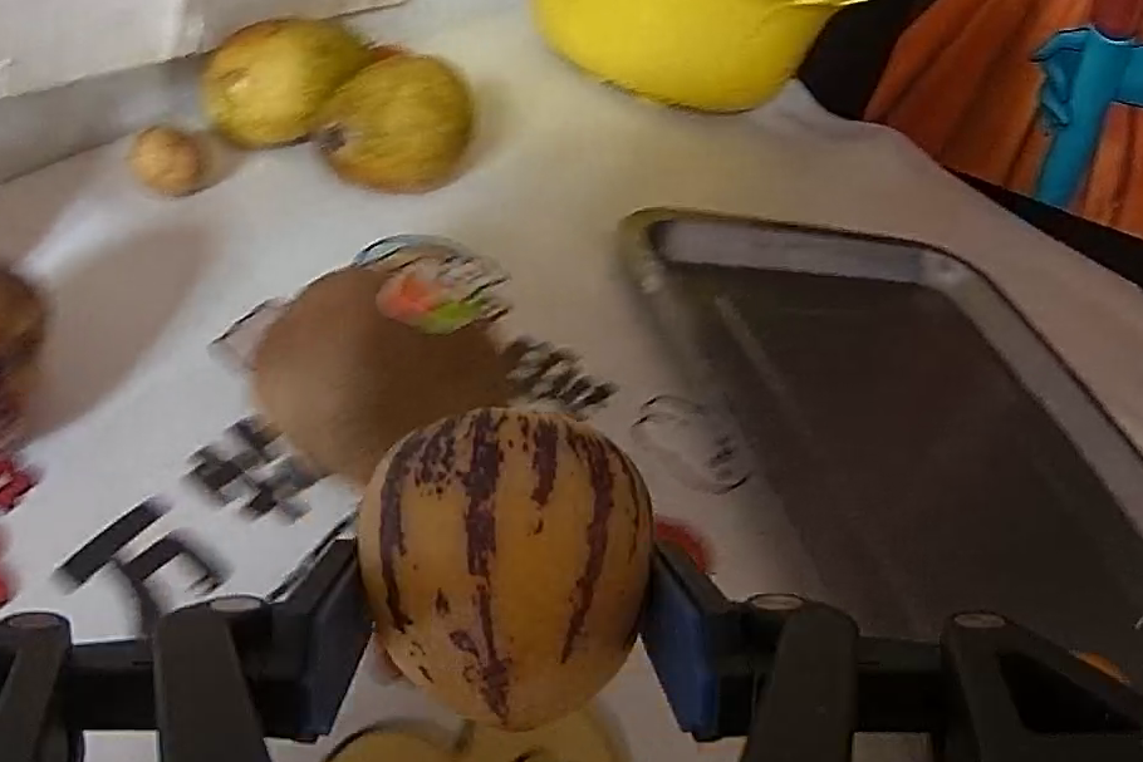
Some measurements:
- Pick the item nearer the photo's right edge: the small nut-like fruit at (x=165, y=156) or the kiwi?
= the kiwi
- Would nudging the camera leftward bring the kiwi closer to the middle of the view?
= yes
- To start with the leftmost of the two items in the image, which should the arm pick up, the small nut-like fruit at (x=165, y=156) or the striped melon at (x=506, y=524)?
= the small nut-like fruit
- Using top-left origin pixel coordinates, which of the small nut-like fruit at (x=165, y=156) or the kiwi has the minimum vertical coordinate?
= the small nut-like fruit
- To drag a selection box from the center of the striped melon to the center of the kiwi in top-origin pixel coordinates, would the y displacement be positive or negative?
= negative
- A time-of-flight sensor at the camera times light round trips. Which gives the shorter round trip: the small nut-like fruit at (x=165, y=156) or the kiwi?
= the kiwi
